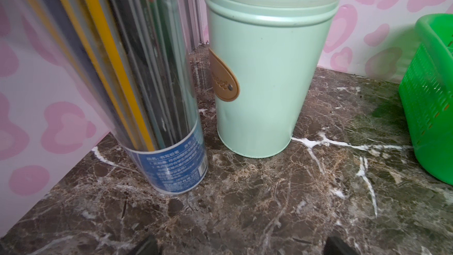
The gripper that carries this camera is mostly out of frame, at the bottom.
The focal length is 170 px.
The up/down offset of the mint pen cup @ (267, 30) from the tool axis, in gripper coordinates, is 10 centimetres up.
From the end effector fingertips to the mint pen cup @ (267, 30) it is 12 centimetres.
